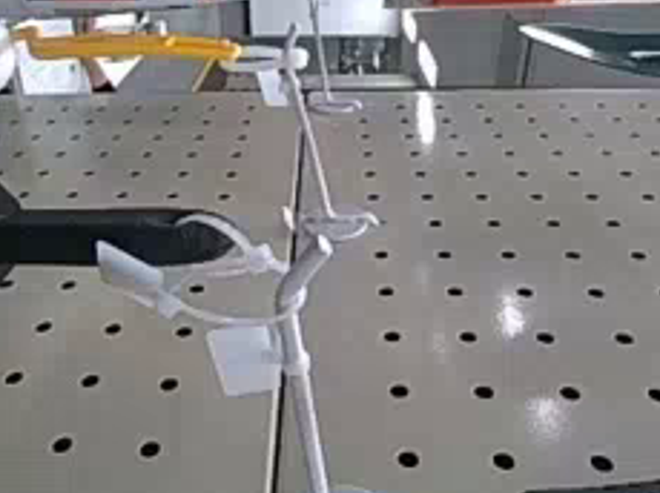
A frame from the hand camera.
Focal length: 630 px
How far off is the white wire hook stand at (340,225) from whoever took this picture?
It's about 0.313 m away.
